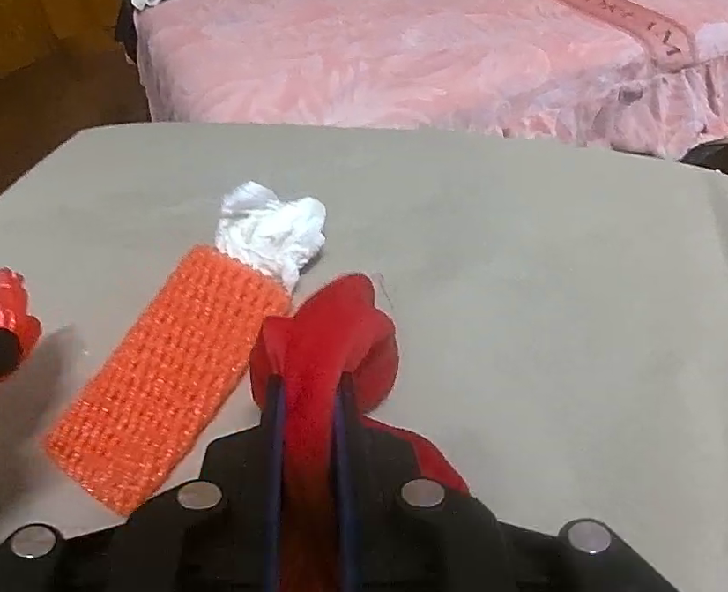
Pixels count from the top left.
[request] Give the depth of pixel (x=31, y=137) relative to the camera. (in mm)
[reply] Approximately 1935 millimetres.
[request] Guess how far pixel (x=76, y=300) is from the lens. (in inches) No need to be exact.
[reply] Approximately 12 inches.
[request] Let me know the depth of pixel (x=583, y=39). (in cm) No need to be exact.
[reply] The depth is 64 centimetres.
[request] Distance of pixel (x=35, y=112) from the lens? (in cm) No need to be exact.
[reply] Approximately 217 centimetres.
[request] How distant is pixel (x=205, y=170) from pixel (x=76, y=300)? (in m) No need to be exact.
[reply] I'd say 0.14 metres.
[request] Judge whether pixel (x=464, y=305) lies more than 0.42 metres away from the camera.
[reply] no
